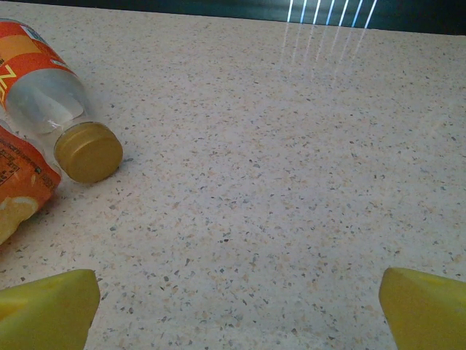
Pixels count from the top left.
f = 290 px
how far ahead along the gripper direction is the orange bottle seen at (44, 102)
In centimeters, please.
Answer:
It's 12.4 cm.
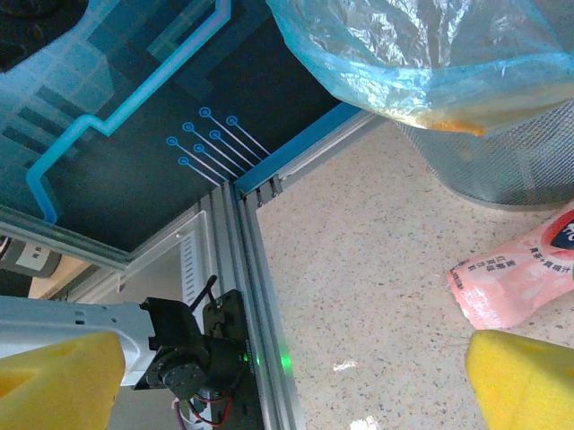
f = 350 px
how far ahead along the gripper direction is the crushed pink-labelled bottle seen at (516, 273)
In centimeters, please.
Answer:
It's 14.8 cm.
